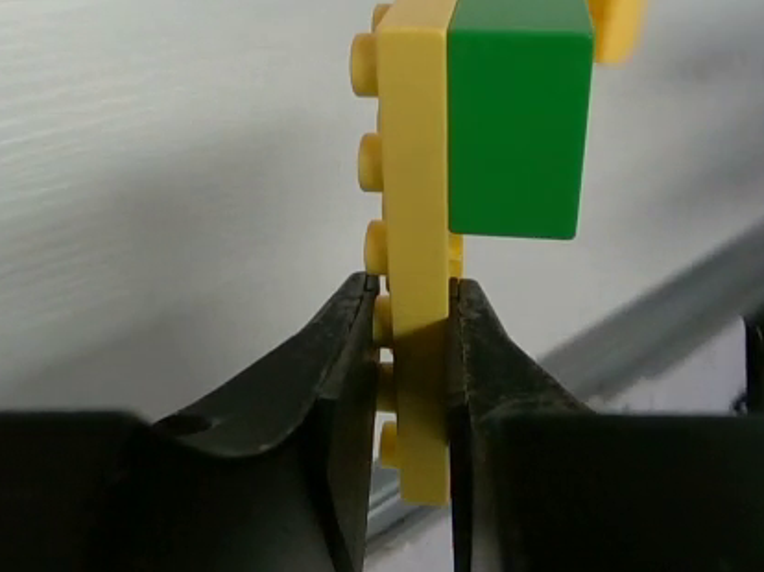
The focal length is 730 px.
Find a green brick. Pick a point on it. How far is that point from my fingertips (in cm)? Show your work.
Where the fingertips would meet: pixel (416, 292), depth ≈ 14.9 cm
Green brick: pixel (519, 32), depth ≈ 9.5 cm
Forward = object depth - fingertip depth = 9.5 - 14.9 = -5.4 cm
Right of the fingertips ≈ 1.5 cm
Down from the fingertips ≈ -4.0 cm
Total distance = √(forward² + right² + down²) = √((-5.4)² + 1.5² + (-4.0)²) = 6.9 cm
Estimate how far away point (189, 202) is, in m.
0.232
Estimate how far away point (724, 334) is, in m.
0.430
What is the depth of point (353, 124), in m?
0.264
